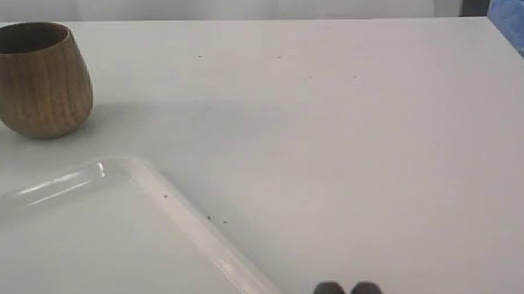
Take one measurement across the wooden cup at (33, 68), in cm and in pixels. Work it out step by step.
Physical size: about 10.1 cm
Edge pixels: (22, 23), (51, 138)
Size in pixels = sqrt((51 - 22)^2 + (138 - 23)^2) = 119 px
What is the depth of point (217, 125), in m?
0.48
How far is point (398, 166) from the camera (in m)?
0.43
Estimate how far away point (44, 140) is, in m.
0.46
